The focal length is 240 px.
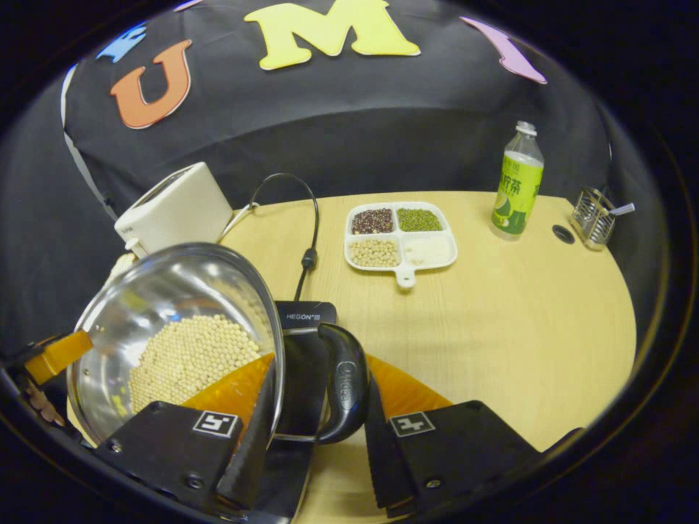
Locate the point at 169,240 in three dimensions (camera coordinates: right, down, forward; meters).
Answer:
(-0.311, -0.046, 0.320)

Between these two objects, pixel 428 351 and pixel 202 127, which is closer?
pixel 428 351

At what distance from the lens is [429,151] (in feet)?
1.650

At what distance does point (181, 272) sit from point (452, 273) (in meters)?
0.334

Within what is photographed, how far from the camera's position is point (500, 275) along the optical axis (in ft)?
0.922

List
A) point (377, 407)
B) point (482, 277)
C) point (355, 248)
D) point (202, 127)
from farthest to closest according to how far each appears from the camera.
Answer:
1. point (202, 127)
2. point (355, 248)
3. point (482, 277)
4. point (377, 407)

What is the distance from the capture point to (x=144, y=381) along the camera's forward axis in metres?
0.149

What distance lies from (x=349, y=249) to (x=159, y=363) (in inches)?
12.04

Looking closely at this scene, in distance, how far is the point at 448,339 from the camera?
9.14 inches

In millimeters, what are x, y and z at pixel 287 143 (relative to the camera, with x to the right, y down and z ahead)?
(-137, -328, 489)

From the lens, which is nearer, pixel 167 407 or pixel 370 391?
pixel 167 407

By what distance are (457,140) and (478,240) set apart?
0.341m

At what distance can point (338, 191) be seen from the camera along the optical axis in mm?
593

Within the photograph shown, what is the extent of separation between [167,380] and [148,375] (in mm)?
38

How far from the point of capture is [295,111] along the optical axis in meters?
0.429

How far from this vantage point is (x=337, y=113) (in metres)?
0.437

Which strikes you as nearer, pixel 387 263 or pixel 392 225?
pixel 387 263

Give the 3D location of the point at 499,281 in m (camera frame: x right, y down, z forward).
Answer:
(0.209, 0.028, 0.275)

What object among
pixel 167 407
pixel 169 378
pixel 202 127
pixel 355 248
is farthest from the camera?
pixel 202 127

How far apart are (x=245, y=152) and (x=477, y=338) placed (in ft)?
2.093

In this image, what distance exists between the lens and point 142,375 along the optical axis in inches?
6.14

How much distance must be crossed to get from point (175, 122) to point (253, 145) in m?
0.260

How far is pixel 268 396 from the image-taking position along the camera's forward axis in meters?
0.087
